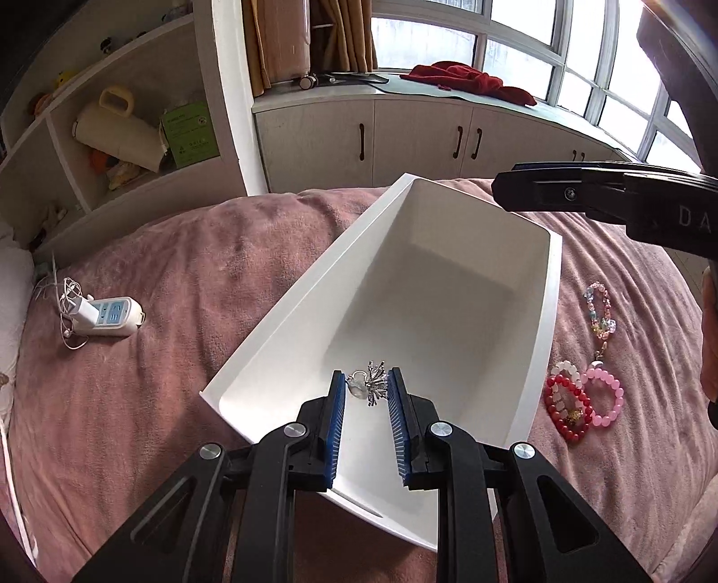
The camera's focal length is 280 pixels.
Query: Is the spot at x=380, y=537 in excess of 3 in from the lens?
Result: Yes
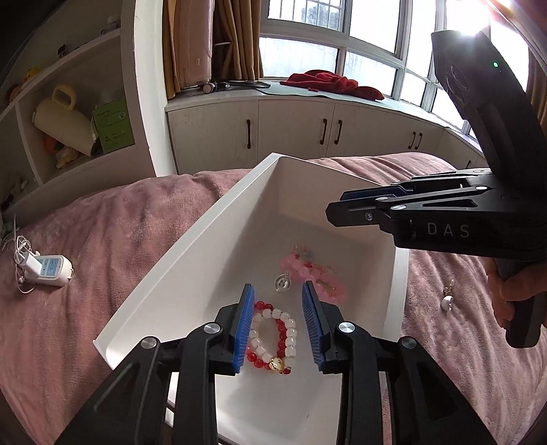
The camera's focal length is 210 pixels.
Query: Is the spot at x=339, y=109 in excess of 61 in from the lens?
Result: No
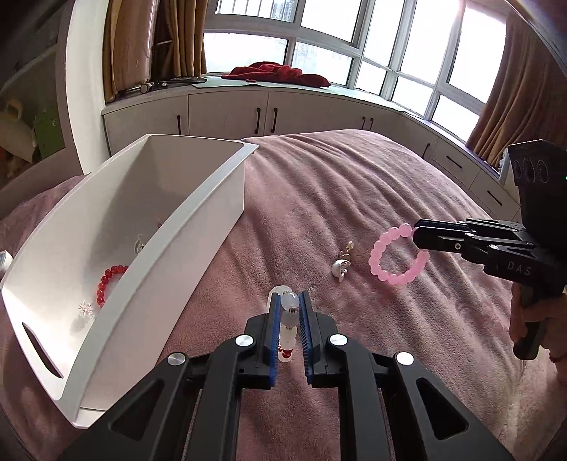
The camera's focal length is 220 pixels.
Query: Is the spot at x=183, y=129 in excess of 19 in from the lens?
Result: Yes
